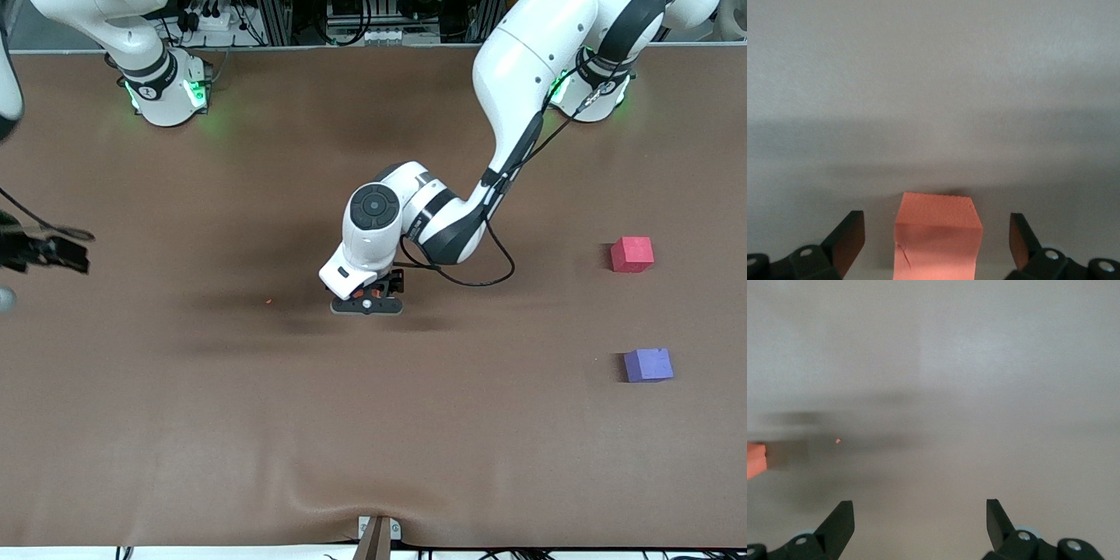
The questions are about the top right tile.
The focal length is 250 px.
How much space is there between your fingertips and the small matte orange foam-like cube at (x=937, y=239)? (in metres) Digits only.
0.010
